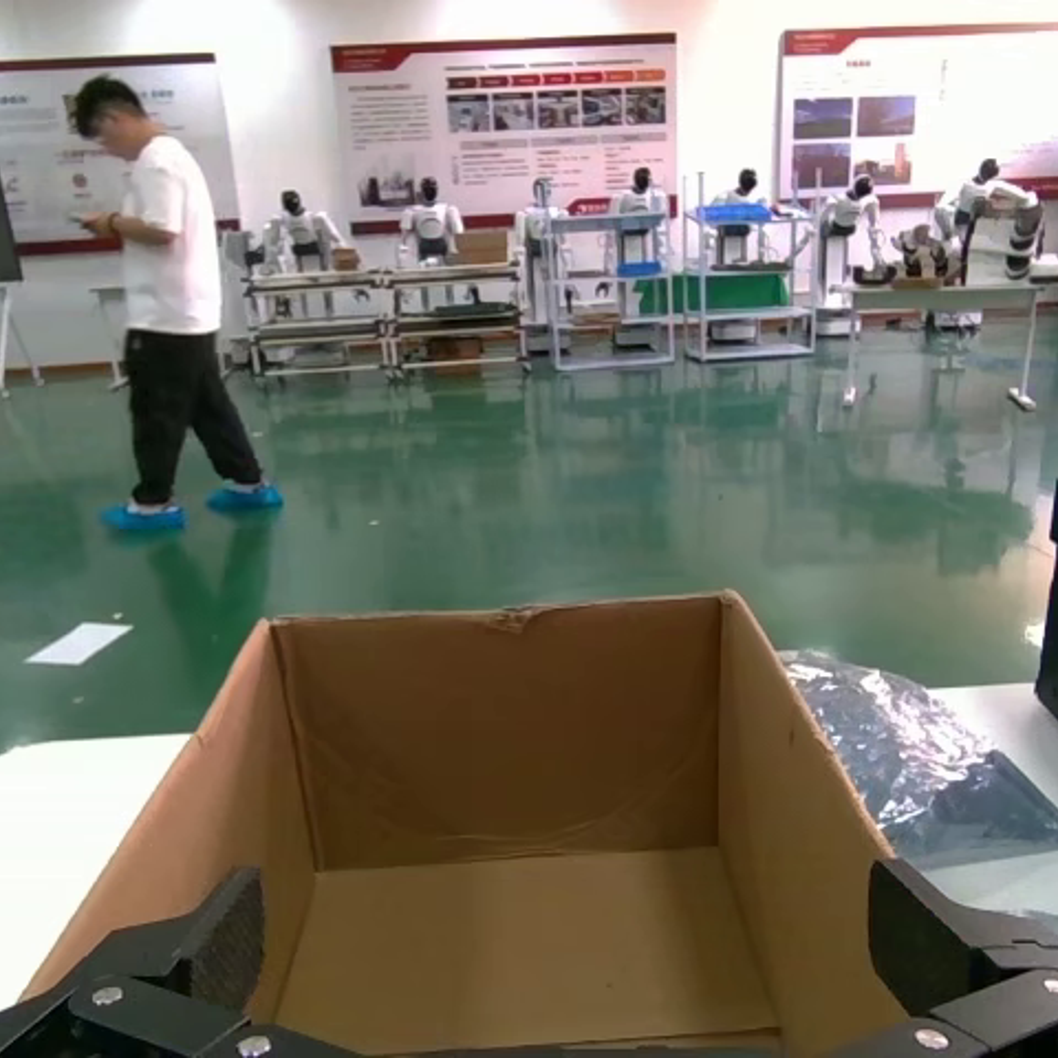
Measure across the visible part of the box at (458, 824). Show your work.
Actual size ≈ 24.6 cm
Edges: (135, 824), (873, 824)
Apparent size = 873 - 135 = 738 px
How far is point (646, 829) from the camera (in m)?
0.485
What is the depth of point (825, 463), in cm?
394.1
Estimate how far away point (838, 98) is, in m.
7.211
